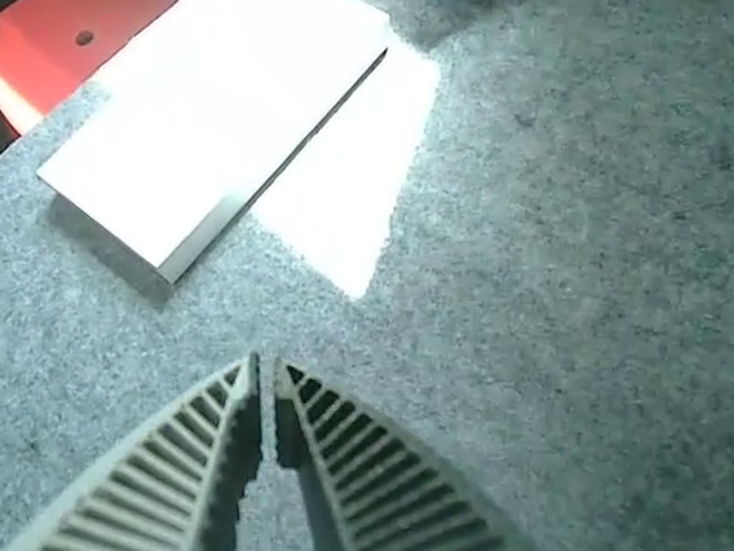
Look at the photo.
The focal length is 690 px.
**Question:** Using depth, how far is the surface at (714, 30) from the flat white box at (219, 105)? A rough figure will do.
**Answer:** approximately 26 cm

**Question:** Estimate depth: the flat white box at (219, 105). A rough figure will do.
**Answer:** approximately 37 cm

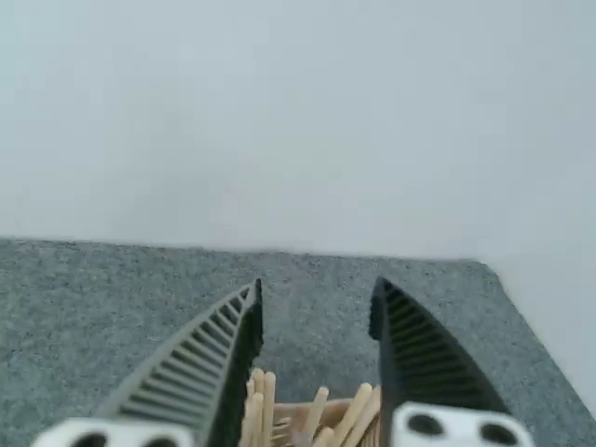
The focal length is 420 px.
**Question:** Using depth, how far is the surface at (138, 292) from the pale wall at (298, 111)? A rough figure will do.
**Answer:** approximately 23 cm

**Question:** Estimate depth: the pale wall at (298, 111). A rough figure will do.
**Answer:** approximately 38 cm

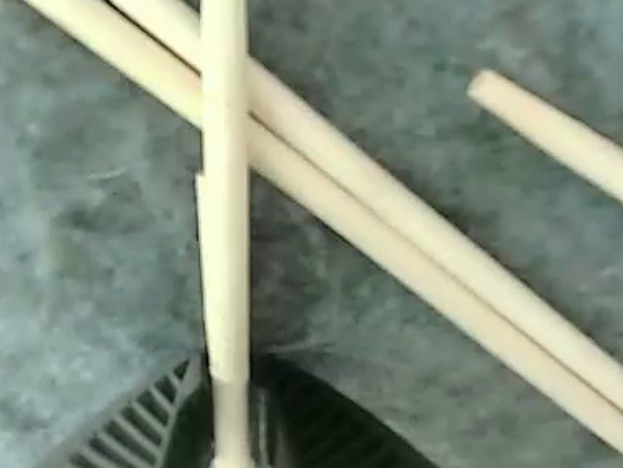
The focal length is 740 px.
**Question:** Using depth, how far is the surface at (51, 219) from the surface at (523, 289)? A rough figure will do.
**Answer:** approximately 7 cm

**Question:** Estimate depth: the surface at (523, 289). A rough figure will do.
**Answer:** approximately 12 cm

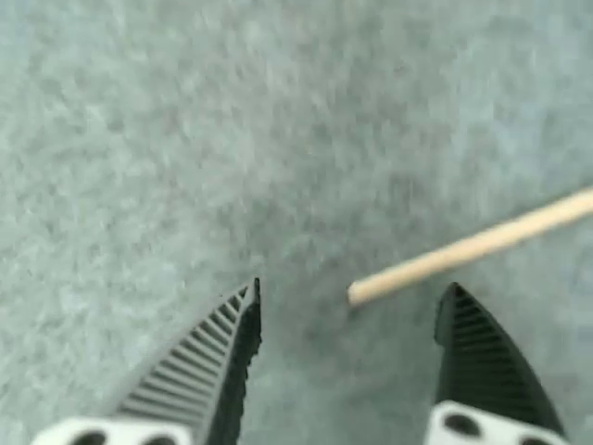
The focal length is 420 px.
**Question:** Using depth, how far is the surface at (26, 425) from the pale wooden chopstick at (473, 245)? A rough figure will do.
**Answer:** approximately 16 cm

**Question:** Estimate depth: the pale wooden chopstick at (473, 245). A rough figure will do.
**Answer:** approximately 13 cm

